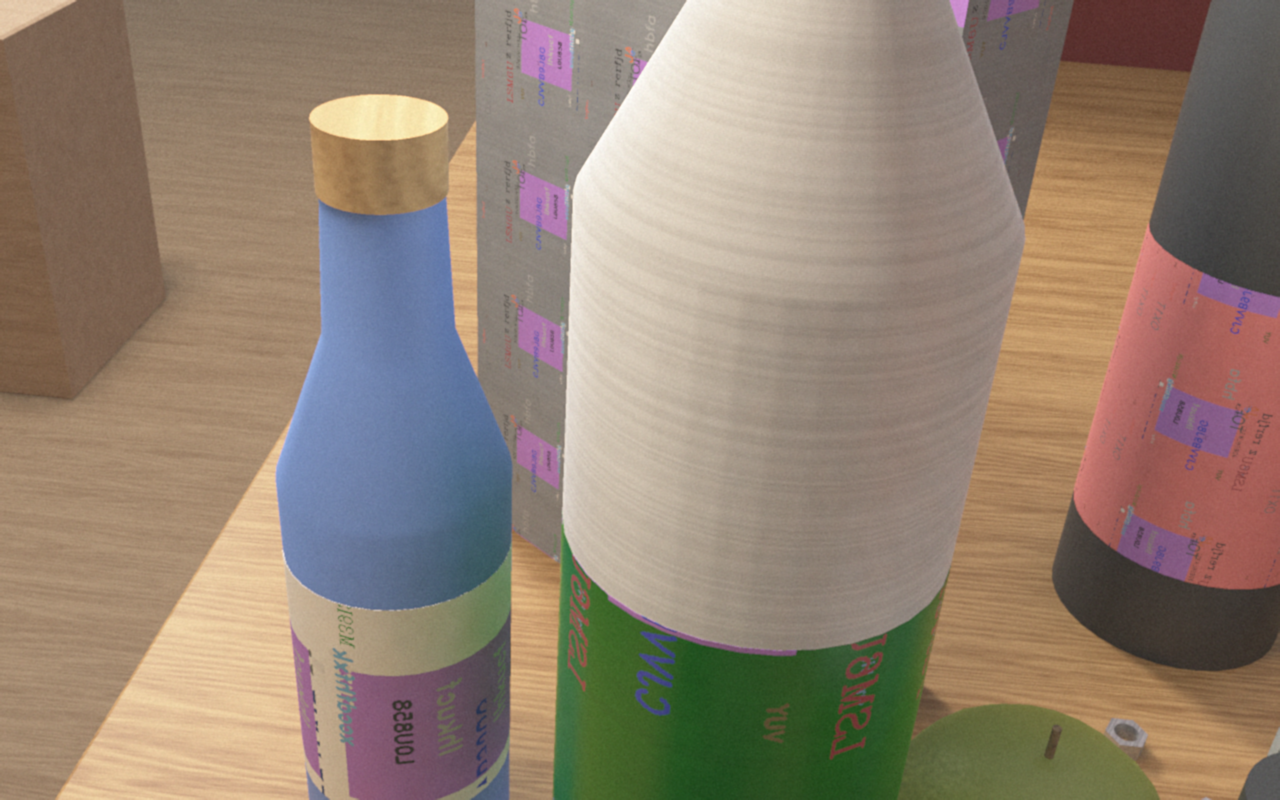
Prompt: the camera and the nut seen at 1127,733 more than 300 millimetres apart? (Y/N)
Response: Y

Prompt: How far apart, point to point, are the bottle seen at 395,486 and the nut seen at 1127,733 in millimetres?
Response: 291

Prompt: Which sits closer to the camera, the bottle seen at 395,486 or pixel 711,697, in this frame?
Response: pixel 711,697

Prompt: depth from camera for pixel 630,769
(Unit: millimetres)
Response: 287

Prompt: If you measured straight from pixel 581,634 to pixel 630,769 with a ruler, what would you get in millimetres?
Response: 32

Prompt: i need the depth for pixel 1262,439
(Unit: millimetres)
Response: 438

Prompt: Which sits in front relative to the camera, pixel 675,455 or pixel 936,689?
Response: pixel 675,455

